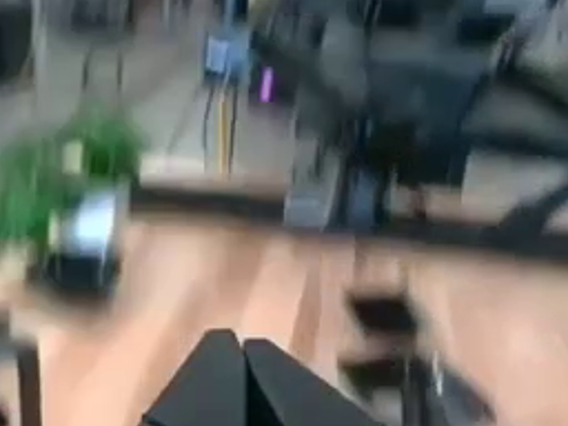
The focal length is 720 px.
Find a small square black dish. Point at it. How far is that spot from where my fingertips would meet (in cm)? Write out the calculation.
Where the fingertips would meet: pixel (250, 367), depth: about 11.0 cm
Small square black dish: pixel (382, 311), depth: about 50.8 cm
Ahead = object depth - fingertip depth = 50.8 - 11.0 = 39.8 cm
Right of the fingertips: about 13.1 cm
Down from the fingertips: about 3.0 cm
Distance = sqrt(ahead^2 + right^2 + down^2) = sqrt(39.8^2 + 13.1^2 + 3.0^2) = 42.0 cm
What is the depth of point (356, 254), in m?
0.58
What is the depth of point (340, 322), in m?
0.50
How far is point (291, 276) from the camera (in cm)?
55.6
